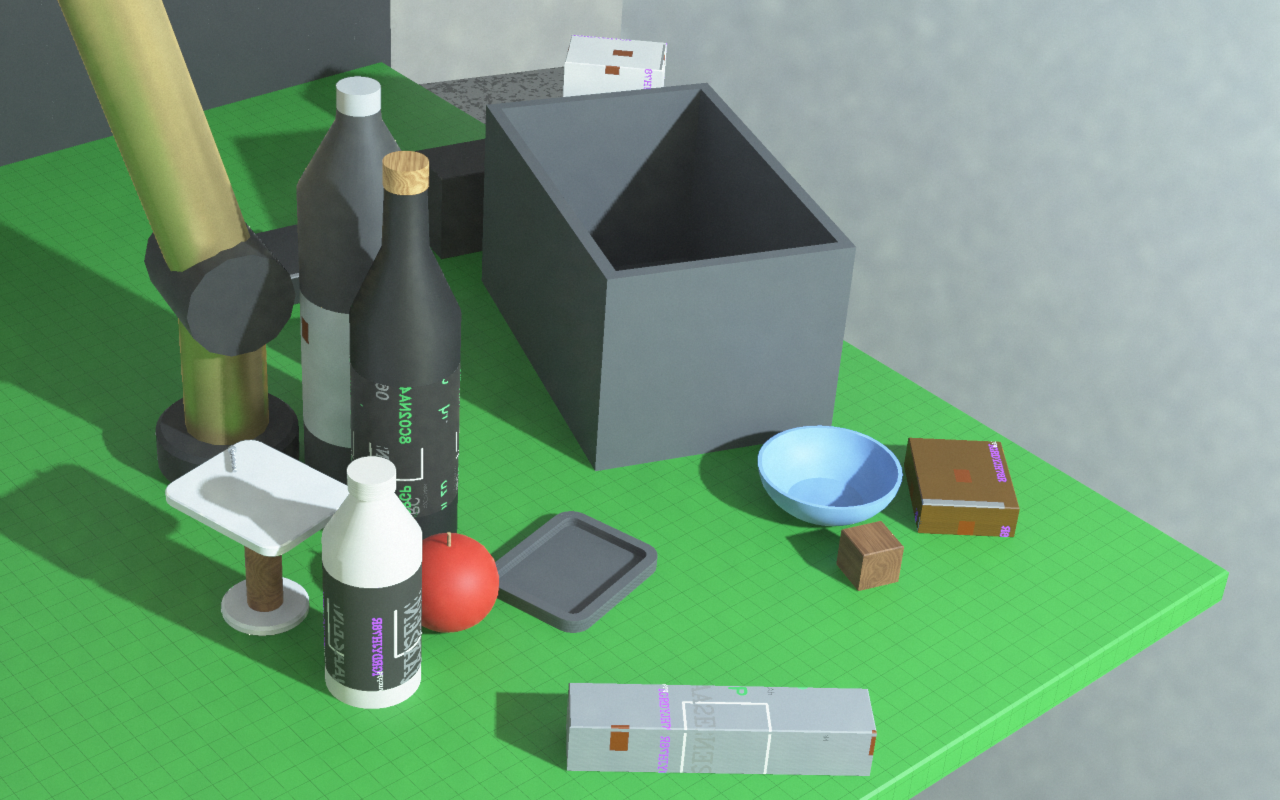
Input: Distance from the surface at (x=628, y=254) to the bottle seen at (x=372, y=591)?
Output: Roughly 2.1 feet.
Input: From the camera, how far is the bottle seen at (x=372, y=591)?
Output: Roughly 4.2 feet.
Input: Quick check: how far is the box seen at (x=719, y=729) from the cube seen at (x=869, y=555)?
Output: Roughly 0.7 feet.
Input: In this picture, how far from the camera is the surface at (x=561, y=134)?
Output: Roughly 5.7 feet.
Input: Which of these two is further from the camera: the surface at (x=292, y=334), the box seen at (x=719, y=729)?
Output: The surface at (x=292, y=334).
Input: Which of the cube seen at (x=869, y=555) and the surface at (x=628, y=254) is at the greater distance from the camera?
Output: The surface at (x=628, y=254).
